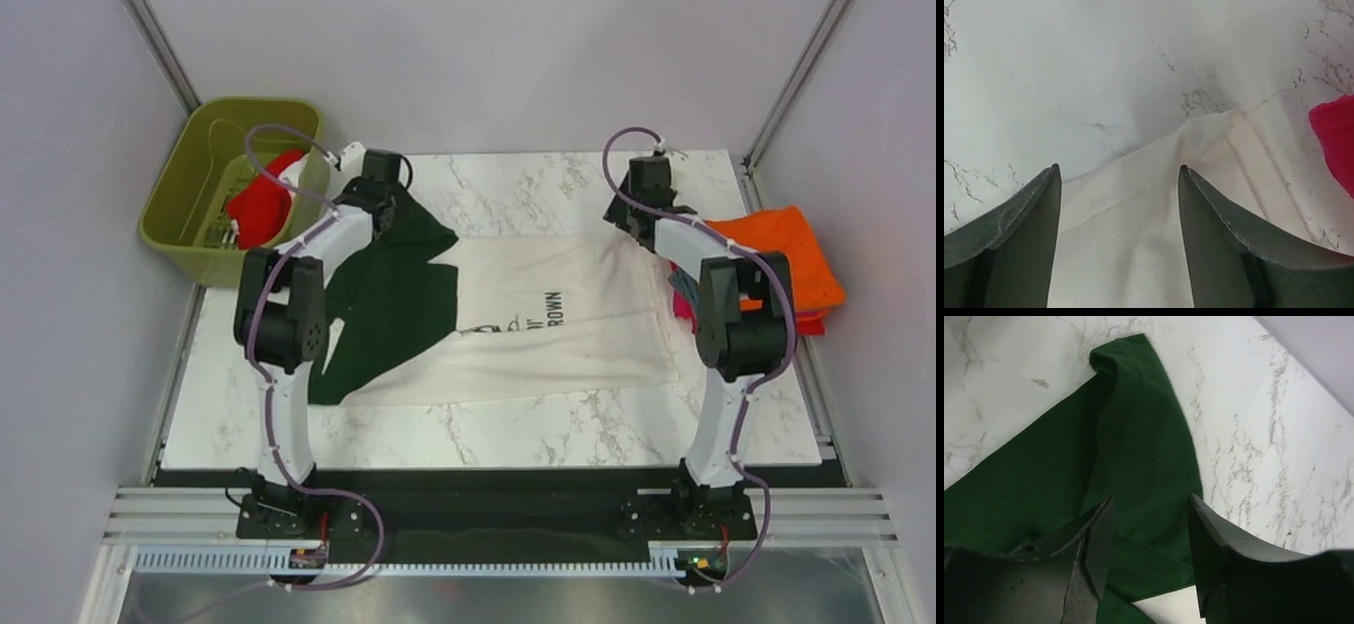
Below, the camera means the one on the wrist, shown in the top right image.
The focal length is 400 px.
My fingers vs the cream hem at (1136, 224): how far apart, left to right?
About 9 millimetres to the right.
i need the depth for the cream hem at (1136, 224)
Around 212 millimetres.
